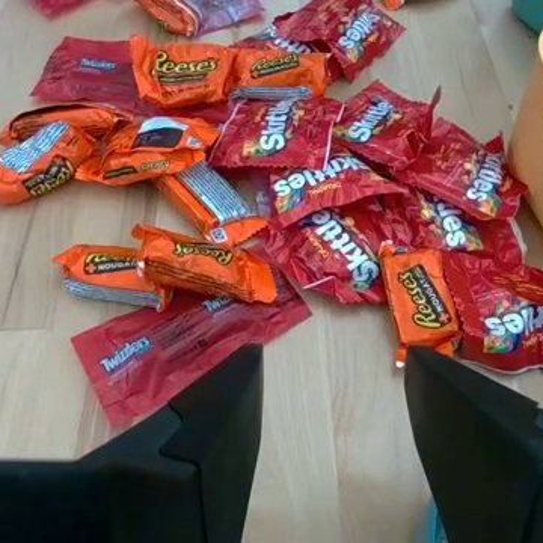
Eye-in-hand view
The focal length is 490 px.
the reddish packet at (524,309) L-R distance from jaws = Right 4.1 inches.
side shift to align with the orange candy at (189,264) = Left 2.4 inches.
remaining stroke from the fingertips to the reddish packet at (524,309) = 4.9 inches.
viewer distance to the orange candy at (189,264) = 9.4 inches.
